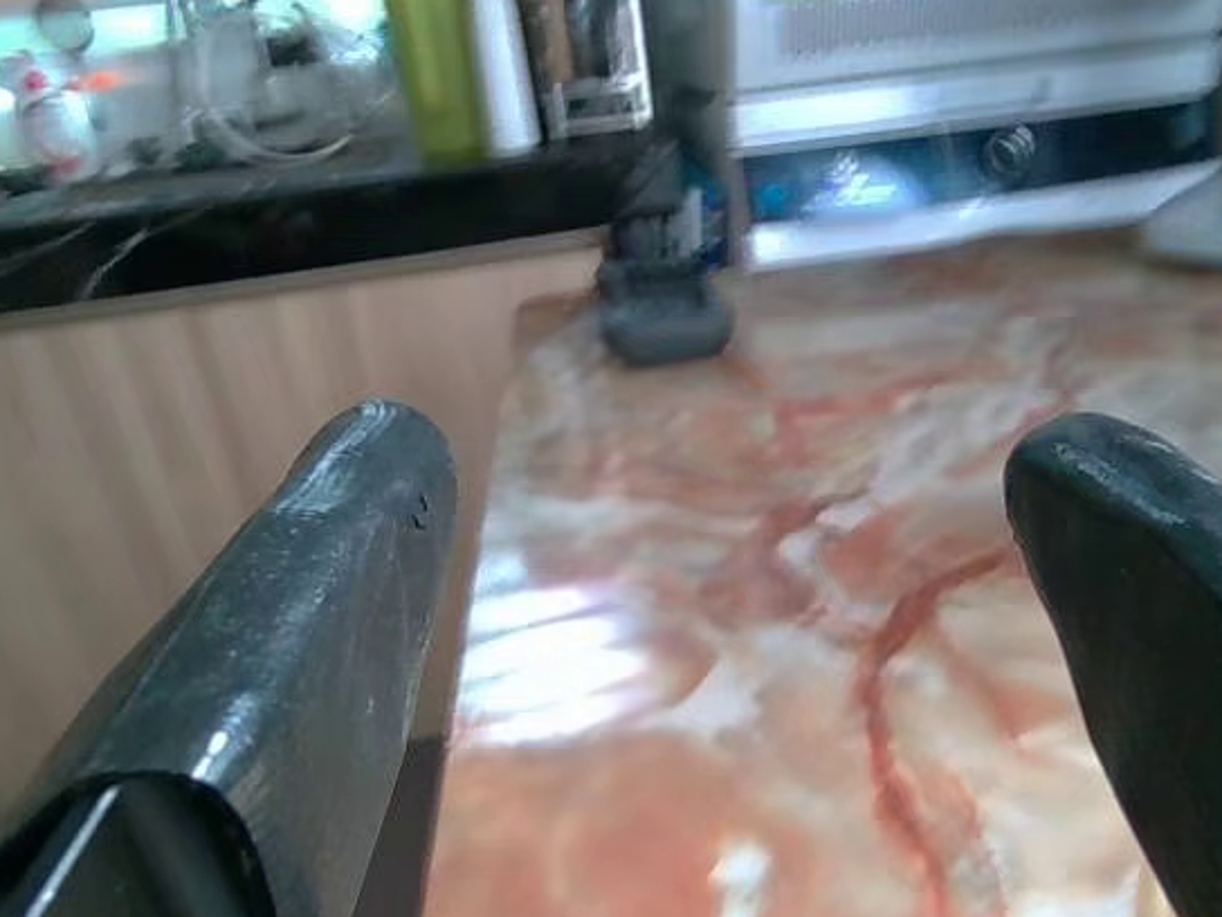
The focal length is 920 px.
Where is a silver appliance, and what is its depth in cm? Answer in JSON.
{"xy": [904, 66], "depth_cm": 84.0}
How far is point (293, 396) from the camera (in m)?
0.997
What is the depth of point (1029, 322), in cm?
59.6
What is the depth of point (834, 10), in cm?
81.9
